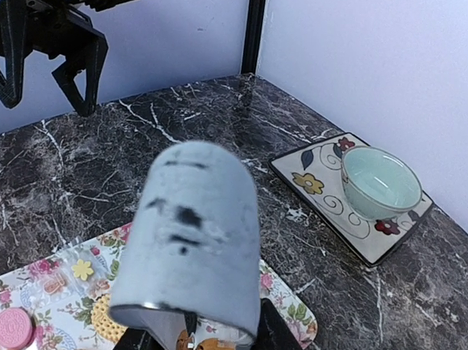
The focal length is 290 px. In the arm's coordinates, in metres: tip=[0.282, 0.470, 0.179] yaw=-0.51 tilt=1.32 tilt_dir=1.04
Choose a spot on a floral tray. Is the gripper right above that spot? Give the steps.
Floral tray: at (65, 329)
Spot straight below the gripper: (207, 312)
Gap right in the image ≈ -0.121 m
Gap up in the image ≈ 0.030 m, ignoring height (the point only appears below the landing spot because of the viewpoint)
Image right, in the arm's axes = (cos(yaw), sin(yaw)) = (cos(-0.51), sin(-0.51)) = (0.873, -0.488)
Image up, in the arm's axes = (-sin(yaw), cos(yaw)) = (0.488, 0.873)
Move = gap right * image right + gap up * image up = -0.121 * (0.873, -0.488) + 0.030 * (0.488, 0.873) = (-0.091, 0.085) m
New position = tip + move = (0.282, 0.470) + (-0.091, 0.085) = (0.191, 0.555) m
Length of the move = sqrt((-0.091)^2 + 0.085^2) = 0.125 m
Lined up (within 0.02 m)? 0.125 >= 0.02, so no
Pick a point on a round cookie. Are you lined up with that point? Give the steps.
Round cookie: at (102, 317)
Spot straight below the gripper: (207, 312)
Gap right in the image ≈ -0.083 m
Gap up in the image ≈ 0.045 m
Image right, in the arm's axes = (cos(yaw), sin(yaw)) = (cos(-0.51), sin(-0.51)) = (0.873, -0.488)
Image up, in the arm's axes = (-sin(yaw), cos(yaw)) = (0.488, 0.873)
Move = gap right * image right + gap up * image up = -0.083 * (0.873, -0.488) + 0.045 * (0.488, 0.873) = (-0.050, 0.080) m
New position = tip + move = (0.282, 0.470) + (-0.050, 0.080) = (0.232, 0.550) m
Length of the move = sqrt((-0.050)^2 + 0.080^2) = 0.094 m
Lined up (within 0.02 m)? 0.094 >= 0.02, so no
